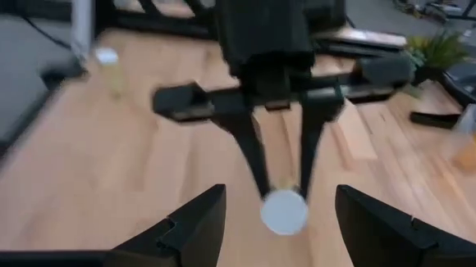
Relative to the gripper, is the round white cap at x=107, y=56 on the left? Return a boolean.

True

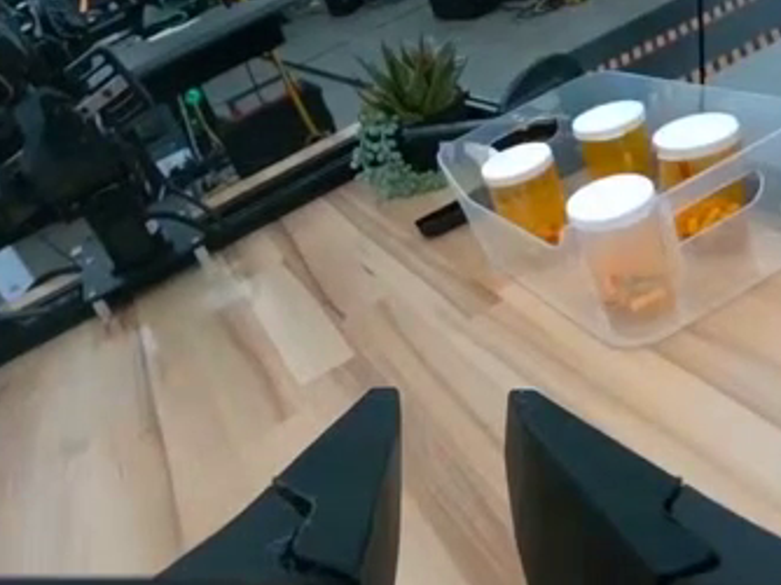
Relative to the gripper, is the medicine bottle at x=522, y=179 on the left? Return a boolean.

False

